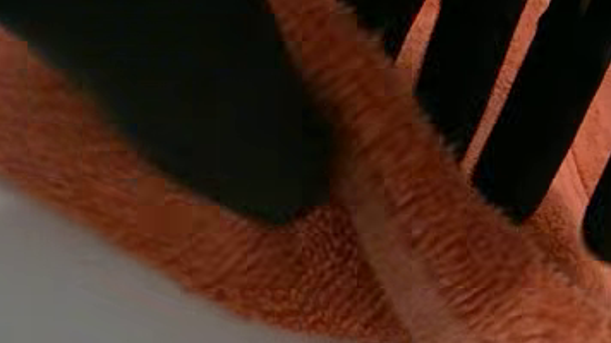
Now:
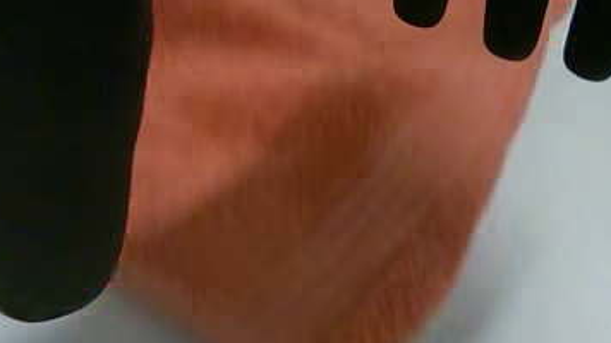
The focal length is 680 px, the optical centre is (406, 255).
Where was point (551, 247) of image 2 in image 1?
out of view
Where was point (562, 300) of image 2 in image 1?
out of view
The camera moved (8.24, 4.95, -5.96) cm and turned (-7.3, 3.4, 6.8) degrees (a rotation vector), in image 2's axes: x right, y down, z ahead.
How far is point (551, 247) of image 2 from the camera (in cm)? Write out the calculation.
Same point in image 1: out of view, so can't triangulate
Depth by eye ~ 30.0 cm
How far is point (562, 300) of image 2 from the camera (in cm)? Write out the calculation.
Same point in image 1: out of view, so can't triangulate
Depth by eye ~ 28.4 cm
